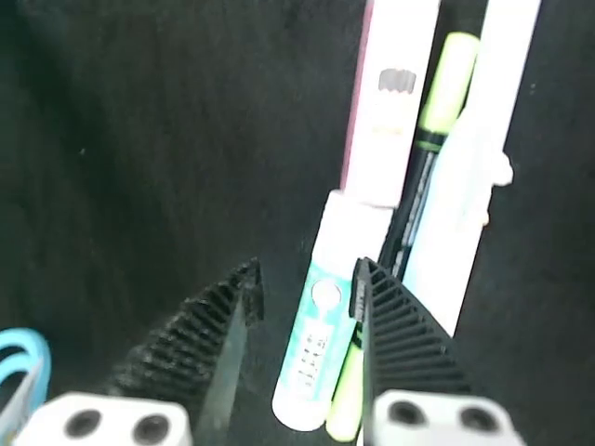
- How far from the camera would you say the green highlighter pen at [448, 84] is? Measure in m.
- About 0.12 metres.
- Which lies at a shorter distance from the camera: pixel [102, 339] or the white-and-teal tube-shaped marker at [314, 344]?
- The closer one is the white-and-teal tube-shaped marker at [314, 344].
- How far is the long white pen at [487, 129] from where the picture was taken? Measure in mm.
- Somewhere near 119 millimetres.
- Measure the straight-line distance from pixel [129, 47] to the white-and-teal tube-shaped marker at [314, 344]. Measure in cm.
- approx 11 centimetres
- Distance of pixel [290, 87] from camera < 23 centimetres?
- yes
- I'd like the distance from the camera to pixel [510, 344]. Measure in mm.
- Estimated at 154 millimetres.
